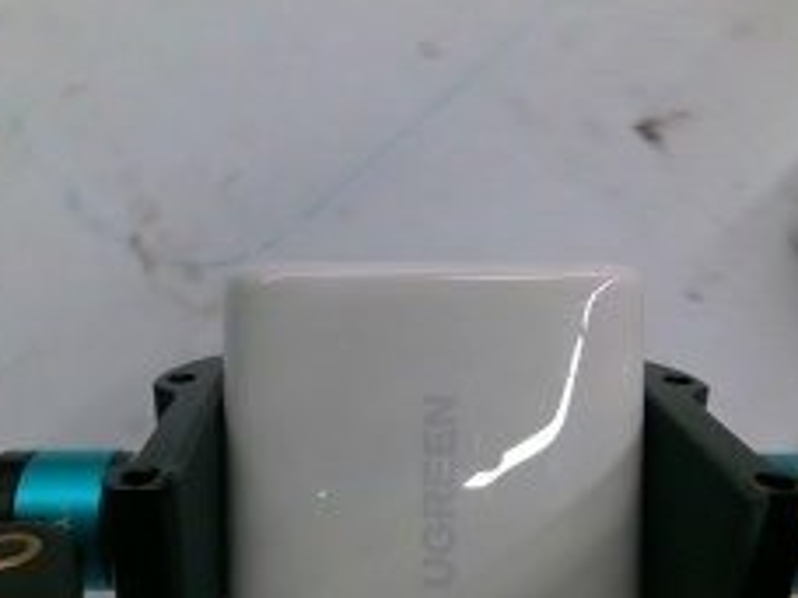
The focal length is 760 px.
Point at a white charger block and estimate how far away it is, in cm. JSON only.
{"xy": [432, 386], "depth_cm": 8.8}
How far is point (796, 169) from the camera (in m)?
0.187
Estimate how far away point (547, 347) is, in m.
0.089
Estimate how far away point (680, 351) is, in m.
0.177
